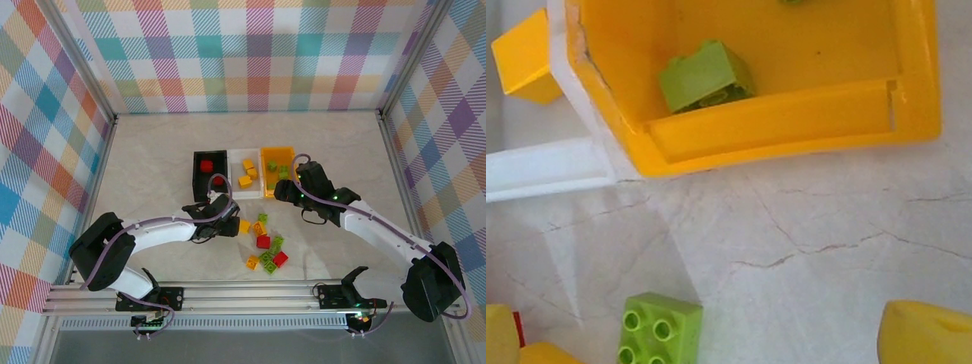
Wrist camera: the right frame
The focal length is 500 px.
**Question:** Looking at the gripper, is the green brick at (660, 336) off to its left or its right? Tell me briefly.
**Answer:** Looks like left.

**Question:** How far does the arm still need to advance before the fingertips are even with the green brick at (660, 336), in millimeters? Tell me briefly.
**Answer:** 88 millimeters more.

